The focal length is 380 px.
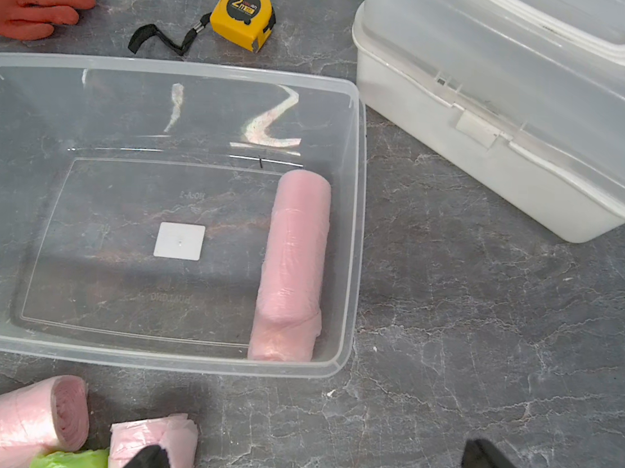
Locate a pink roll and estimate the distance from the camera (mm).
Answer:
(294, 259), 283 mm

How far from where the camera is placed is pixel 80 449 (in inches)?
10.75

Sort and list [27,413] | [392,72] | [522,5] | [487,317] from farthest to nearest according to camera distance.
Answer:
[392,72] → [487,317] → [522,5] → [27,413]

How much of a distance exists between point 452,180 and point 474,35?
123 mm

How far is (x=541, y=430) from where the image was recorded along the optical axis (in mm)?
277

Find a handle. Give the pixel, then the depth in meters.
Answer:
(565,22), 0.258 meters

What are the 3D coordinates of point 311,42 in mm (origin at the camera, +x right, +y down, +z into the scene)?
(-1, -194, 428)

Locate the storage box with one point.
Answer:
(107, 356)

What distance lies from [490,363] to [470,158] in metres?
0.164

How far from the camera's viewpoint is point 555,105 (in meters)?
0.261

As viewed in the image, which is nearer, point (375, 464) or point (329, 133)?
point (375, 464)

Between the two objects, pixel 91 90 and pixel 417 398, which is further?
pixel 91 90

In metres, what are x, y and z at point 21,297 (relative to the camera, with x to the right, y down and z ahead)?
(-0.248, 0.051, 0.319)

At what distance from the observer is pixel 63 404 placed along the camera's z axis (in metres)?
0.256

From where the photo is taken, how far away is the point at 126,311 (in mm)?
314

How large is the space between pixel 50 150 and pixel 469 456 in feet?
1.404

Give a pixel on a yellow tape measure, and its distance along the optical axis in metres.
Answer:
[242, 18], 0.406 metres

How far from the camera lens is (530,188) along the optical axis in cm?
31.7

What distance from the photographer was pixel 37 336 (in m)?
0.306

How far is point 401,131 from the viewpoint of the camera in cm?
38.1

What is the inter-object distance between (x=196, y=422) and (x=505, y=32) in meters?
0.339

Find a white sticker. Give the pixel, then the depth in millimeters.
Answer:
(179,240), 336 millimeters
